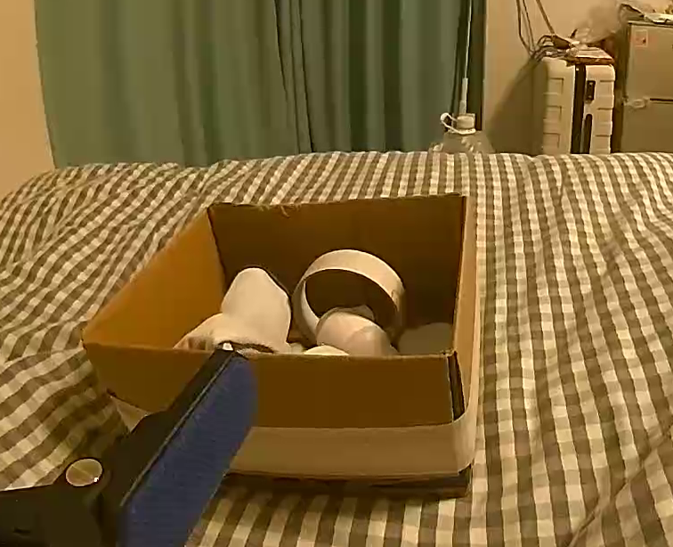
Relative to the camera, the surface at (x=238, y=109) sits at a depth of 201 centimeters.
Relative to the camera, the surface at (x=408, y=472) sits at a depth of 29 centimeters.
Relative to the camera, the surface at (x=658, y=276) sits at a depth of 39 centimeters.
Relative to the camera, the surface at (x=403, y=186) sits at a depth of 65 centimeters.
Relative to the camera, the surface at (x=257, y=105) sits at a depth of 220 centimeters.
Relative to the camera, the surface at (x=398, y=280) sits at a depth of 40 centimeters.
